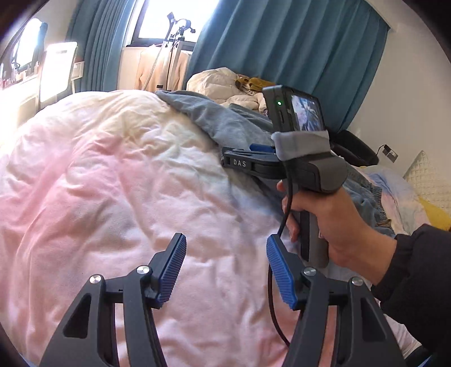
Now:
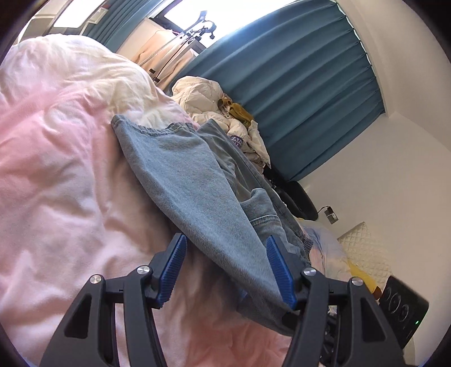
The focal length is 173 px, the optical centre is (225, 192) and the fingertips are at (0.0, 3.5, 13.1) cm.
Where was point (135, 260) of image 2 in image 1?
[191, 273]
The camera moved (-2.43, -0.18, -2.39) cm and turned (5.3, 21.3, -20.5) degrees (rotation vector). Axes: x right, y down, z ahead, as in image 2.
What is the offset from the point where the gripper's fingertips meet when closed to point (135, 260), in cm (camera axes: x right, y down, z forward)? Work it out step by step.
Same point in image 1: (191, 273)
Lens distortion: too large to triangulate
Estimated depth ~ 15.0 cm
Right of the camera ~ -9.2 cm
Down from the camera ~ 7.0 cm
From the fingertips = (right, down, depth) - fingertips = (-9.2, 7.0, 15.0) - (0.0, 3.5, 13.1) = (-9.2, 3.5, 1.9) cm
Would closing now pinch that exact spot? no
